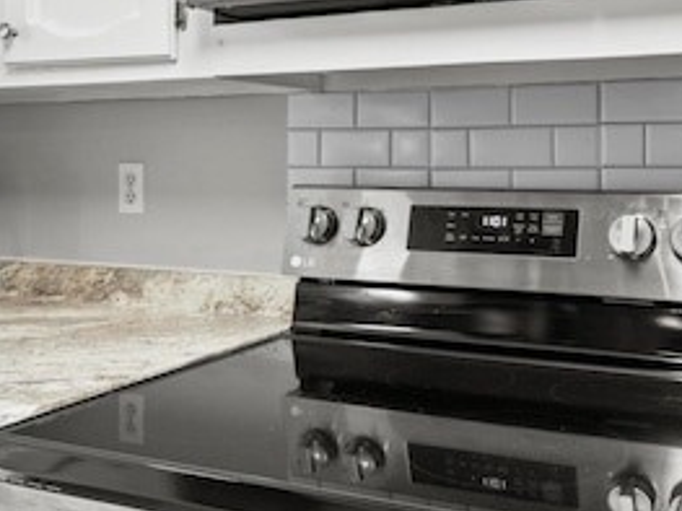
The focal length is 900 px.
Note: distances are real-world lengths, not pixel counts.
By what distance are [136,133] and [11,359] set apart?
640 mm

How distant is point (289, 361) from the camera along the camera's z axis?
1474mm

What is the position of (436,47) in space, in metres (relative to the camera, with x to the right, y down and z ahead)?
(0.14, -0.29, 1.23)

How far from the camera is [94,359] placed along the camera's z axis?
1.48m

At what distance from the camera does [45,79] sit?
1.63 metres

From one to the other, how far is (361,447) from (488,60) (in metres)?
0.53

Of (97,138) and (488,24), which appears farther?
(97,138)

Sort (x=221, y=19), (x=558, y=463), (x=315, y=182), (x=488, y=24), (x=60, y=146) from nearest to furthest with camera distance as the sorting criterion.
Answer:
(x=558, y=463)
(x=488, y=24)
(x=221, y=19)
(x=315, y=182)
(x=60, y=146)

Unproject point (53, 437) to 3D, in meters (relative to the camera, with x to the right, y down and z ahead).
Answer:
(-0.33, 0.21, 1.13)

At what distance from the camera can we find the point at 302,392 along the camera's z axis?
4.24 feet

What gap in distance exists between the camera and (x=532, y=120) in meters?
1.49

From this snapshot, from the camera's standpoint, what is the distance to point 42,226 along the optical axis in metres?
2.10

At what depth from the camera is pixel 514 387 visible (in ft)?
4.21

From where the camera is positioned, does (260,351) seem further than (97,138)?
No

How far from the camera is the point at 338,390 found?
1.30 m

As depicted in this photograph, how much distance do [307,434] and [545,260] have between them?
510 mm

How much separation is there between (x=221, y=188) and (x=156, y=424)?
2.55 ft

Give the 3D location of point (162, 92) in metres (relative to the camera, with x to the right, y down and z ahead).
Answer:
(-0.35, -0.32, 1.80)

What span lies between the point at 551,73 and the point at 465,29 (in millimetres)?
274

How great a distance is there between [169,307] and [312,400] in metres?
0.74

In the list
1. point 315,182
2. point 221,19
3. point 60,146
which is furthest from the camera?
point 60,146

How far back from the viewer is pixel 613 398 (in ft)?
3.94
